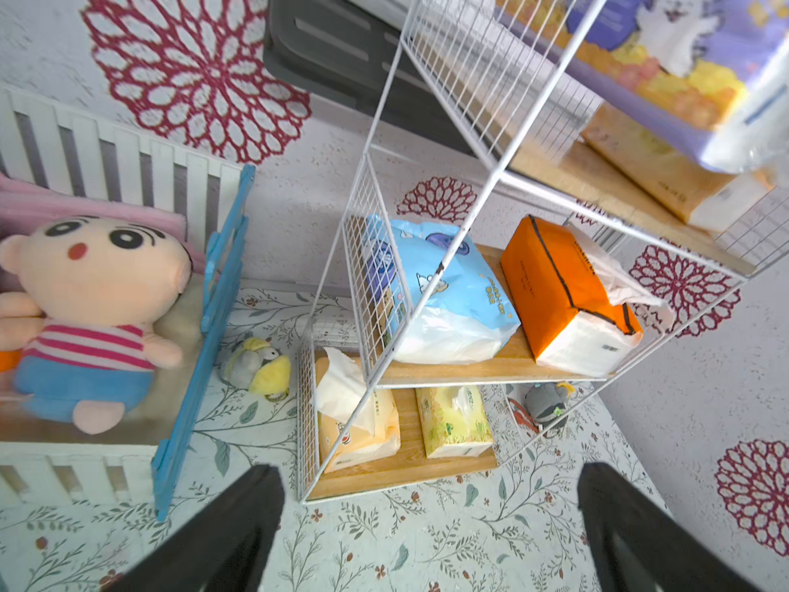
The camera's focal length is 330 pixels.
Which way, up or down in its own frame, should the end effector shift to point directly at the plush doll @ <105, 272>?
down

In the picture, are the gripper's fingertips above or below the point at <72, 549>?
Above

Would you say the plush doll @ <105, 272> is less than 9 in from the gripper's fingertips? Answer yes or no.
No

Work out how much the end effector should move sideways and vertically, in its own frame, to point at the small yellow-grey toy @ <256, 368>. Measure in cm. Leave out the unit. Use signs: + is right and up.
[-22.2, -17.1]

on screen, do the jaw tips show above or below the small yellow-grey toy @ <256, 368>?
Below

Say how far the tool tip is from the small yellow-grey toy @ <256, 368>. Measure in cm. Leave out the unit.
38.2

